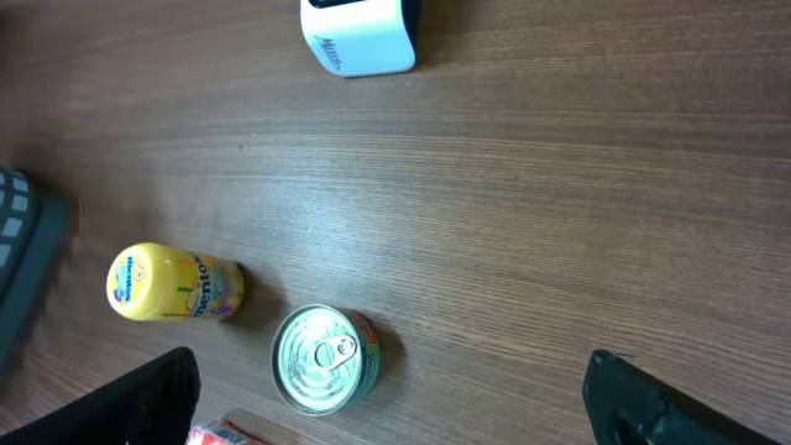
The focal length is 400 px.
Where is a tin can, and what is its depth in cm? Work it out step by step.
Location: (325, 347)
Endpoints: (272, 359), (380, 359)
Size in the image = 380 − 272 = 108 px
True size ≈ 8.0 cm
Depth = focal length × true size / size in the image = 400 × 8.0 / 108 = 29.6 cm
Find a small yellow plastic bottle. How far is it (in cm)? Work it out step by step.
Location: (171, 283)
Endpoints: (174, 249), (174, 319)
Size in the image = 319 − 249 = 70 px
True size ≈ 5.3 cm
Depth = focal length × true size / size in the image = 400 × 5.3 / 70 = 30.3 cm
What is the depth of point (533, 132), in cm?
29.1
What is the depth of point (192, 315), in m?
0.315
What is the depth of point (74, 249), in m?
0.474
